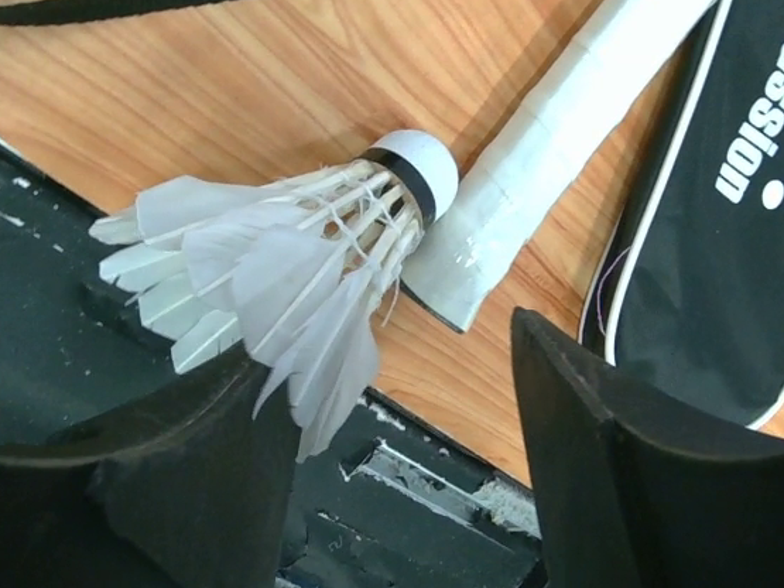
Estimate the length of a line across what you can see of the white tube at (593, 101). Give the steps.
Actual size: about 2.4 cm
Opposite edges: (551, 69), (619, 121)
Size in pixels = sqrt((619 - 551)^2 + (121 - 69)^2) = 86 px
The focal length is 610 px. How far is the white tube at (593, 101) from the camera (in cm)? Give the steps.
Distance from the camera = focal length * actual size / size in pixels = 610 * 2.4 / 86 = 17.0 cm
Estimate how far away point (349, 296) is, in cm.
12.7
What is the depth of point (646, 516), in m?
0.063
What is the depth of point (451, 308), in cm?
16.6
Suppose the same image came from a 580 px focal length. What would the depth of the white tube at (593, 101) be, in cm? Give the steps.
Distance from the camera = focal length * actual size / size in pixels = 580 * 2.4 / 86 = 16.2 cm
